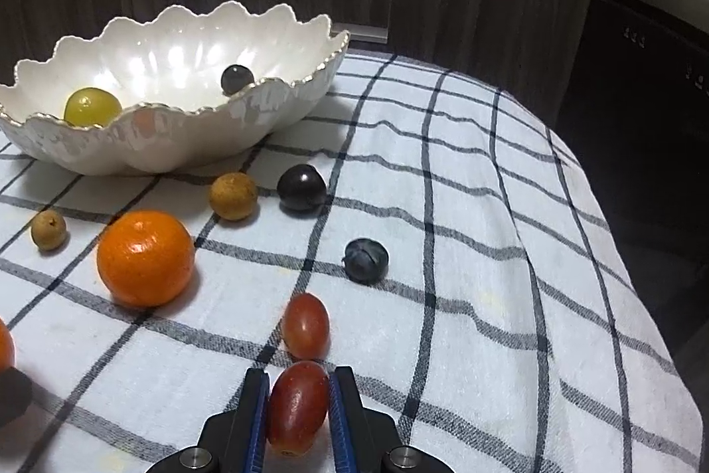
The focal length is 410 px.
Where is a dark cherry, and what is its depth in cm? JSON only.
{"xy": [301, 187], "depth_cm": 21.5}
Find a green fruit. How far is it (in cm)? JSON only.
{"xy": [91, 106], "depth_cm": 23.4}
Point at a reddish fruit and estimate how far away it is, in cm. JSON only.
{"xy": [297, 409], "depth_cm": 10.5}
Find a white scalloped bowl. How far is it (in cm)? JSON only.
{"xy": [164, 67], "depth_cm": 36.5}
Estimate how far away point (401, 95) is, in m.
0.343
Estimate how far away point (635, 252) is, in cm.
44.5
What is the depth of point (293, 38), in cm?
33.4
